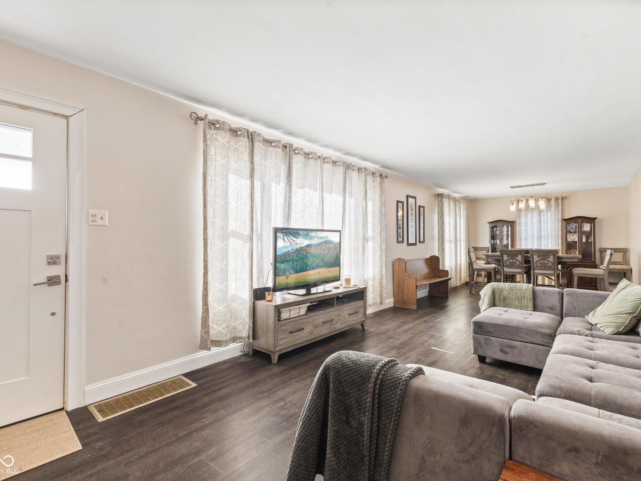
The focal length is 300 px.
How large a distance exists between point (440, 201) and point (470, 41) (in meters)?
5.71

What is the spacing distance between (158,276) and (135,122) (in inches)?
51.5

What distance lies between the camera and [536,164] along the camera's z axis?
4846 millimetres

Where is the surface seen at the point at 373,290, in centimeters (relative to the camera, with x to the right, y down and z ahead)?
(88, 82, 490)

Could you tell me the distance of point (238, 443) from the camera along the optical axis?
183 cm

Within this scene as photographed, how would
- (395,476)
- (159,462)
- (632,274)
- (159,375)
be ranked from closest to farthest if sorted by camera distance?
(395,476)
(159,462)
(159,375)
(632,274)

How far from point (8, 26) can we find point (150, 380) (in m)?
2.62

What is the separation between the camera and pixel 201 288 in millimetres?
2964

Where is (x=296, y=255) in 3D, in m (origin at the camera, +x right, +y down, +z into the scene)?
(-0.27, 0.17, 3.50)

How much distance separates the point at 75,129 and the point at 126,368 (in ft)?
6.15

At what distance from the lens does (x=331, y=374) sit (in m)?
1.14

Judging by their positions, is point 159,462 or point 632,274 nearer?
point 159,462

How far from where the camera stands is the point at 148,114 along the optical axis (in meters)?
2.66

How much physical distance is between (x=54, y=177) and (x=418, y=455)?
9.23 feet

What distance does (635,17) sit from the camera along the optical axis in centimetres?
164

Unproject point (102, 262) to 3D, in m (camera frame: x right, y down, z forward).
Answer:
(-1.67, 0.17, 2.40)

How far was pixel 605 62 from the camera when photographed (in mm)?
2064

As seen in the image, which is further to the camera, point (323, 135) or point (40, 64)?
point (323, 135)

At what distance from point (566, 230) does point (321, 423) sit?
882 centimetres

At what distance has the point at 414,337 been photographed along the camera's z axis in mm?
3716

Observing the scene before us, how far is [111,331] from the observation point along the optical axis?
7.95 ft

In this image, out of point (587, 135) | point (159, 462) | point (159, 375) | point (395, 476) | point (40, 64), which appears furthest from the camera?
point (587, 135)

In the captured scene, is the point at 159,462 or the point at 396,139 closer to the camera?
the point at 159,462
